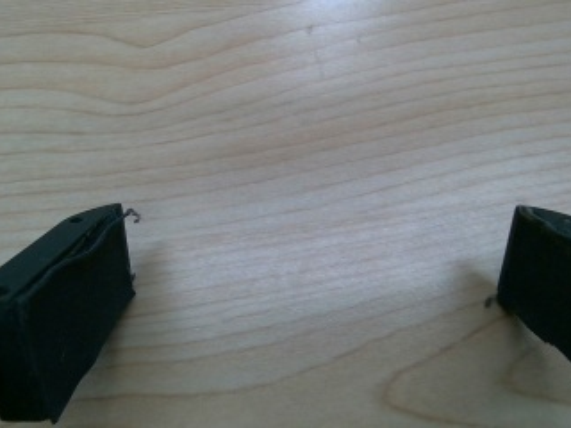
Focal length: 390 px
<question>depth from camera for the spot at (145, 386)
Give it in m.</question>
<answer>Roughly 0.088 m.</answer>
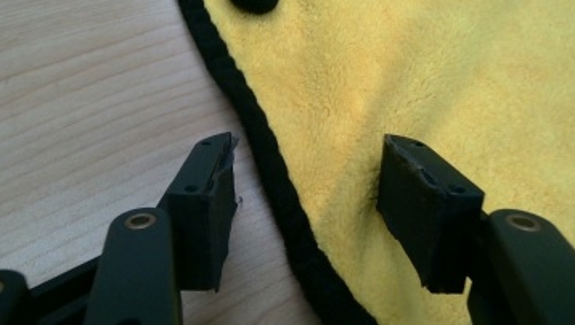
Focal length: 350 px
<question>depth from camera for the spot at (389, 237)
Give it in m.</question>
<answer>Roughly 0.096 m.</answer>
